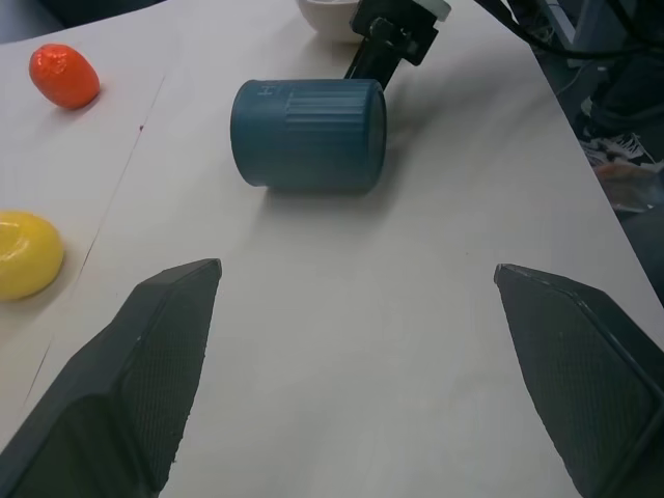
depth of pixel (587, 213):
26.8 cm
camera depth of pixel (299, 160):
26.8 cm
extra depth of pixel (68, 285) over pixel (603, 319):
24.9 cm
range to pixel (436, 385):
22.3 cm
